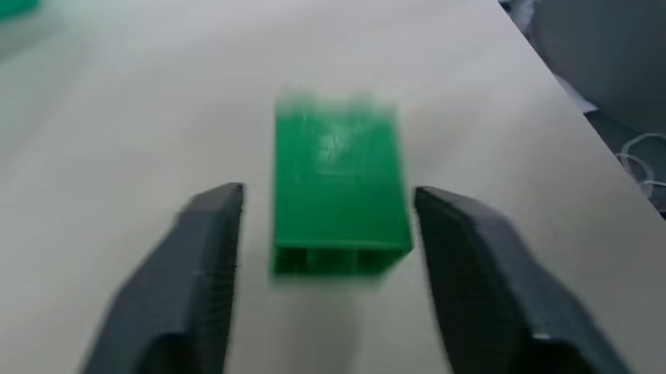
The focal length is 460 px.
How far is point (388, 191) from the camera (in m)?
0.102
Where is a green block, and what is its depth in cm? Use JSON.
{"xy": [340, 213], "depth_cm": 10.0}
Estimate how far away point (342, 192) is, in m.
0.103
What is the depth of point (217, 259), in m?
0.073
